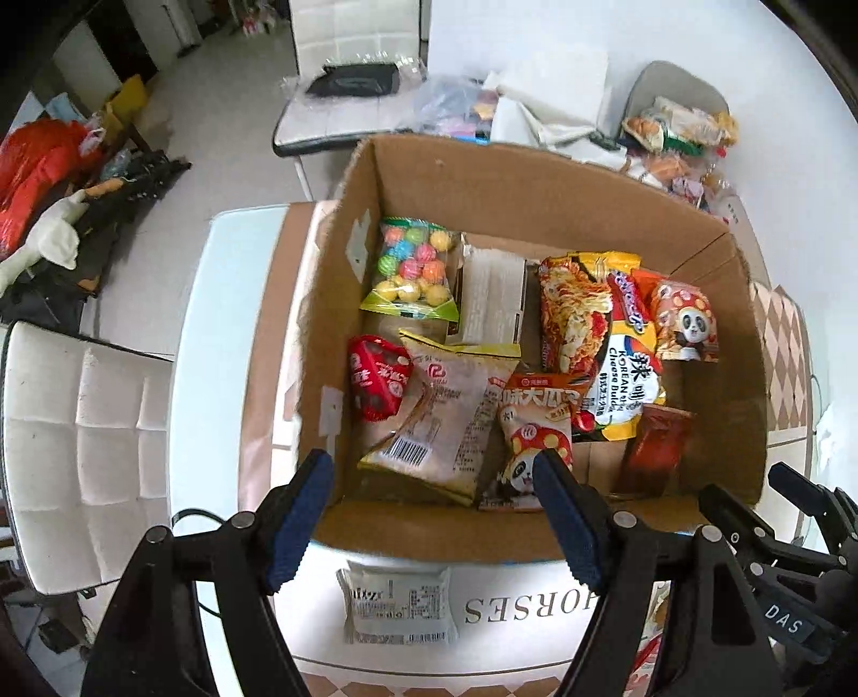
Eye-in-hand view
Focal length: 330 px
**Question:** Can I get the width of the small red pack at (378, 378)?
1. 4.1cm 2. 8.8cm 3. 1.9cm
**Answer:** 1

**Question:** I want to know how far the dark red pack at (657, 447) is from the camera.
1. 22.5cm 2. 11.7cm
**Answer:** 1

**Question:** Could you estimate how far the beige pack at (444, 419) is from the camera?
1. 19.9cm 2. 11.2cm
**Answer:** 1

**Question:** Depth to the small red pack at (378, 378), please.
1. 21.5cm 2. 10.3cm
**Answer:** 1

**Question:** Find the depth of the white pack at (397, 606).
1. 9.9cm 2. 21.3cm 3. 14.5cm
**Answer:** 2

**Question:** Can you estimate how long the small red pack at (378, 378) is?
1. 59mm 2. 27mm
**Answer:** 1

